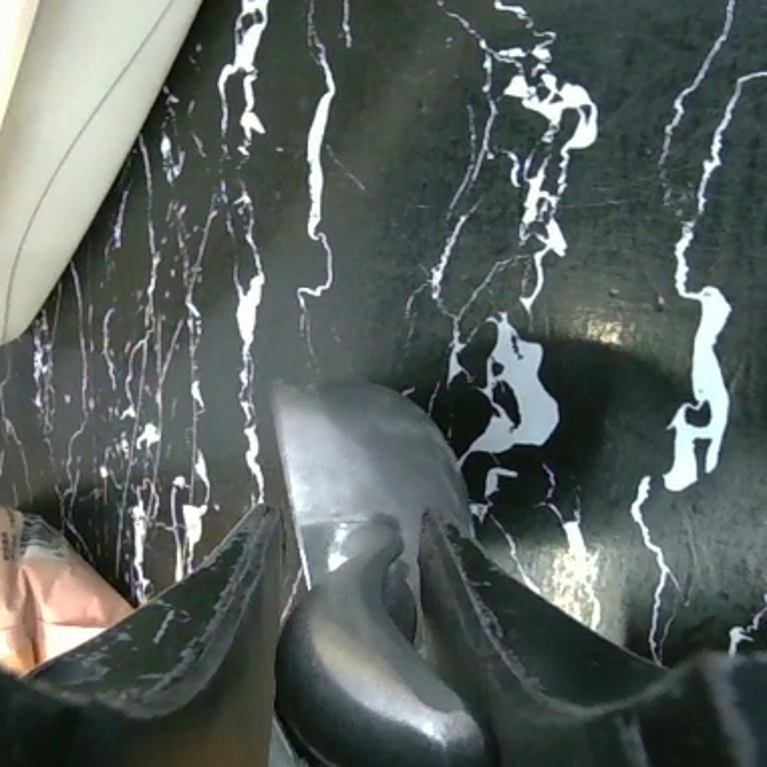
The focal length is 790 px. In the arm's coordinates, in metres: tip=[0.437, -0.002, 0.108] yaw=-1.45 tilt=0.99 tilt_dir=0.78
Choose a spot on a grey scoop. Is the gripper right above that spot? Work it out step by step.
Grey scoop: pixel (355, 468)
Where the gripper would land: (593, 455)
Gap right in the image ≈ -0.017 m
Gap up in the image ≈ 0.007 m
Image right, in the arm's axes = (cos(yaw), sin(yaw)) = (cos(-1.45), sin(-1.45)) = (0.121, -0.993)
Image up, in the arm's axes = (-sin(yaw), cos(yaw)) = (0.993, 0.121)
Move = gap right · image right + gap up · image up = -0.017 · (0.121, -0.993) + 0.007 · (0.993, 0.121) = (0.005, 0.018) m
Target = tip + move = (0.437, -0.002) + (0.005, 0.018) = (0.442, 0.016) m
Distance to move = √(0.005² + 0.018²) = 0.019 m
Lined up (within 0.02 m)? 0.019 < 0.02, so yes
